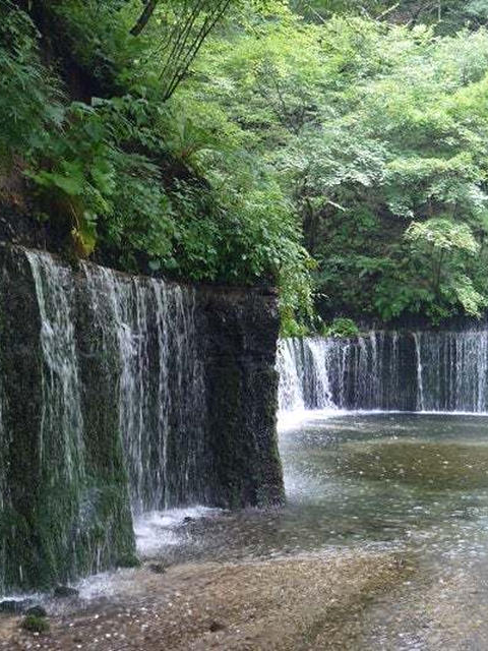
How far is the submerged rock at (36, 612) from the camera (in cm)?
523.0
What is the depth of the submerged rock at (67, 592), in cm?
572.7
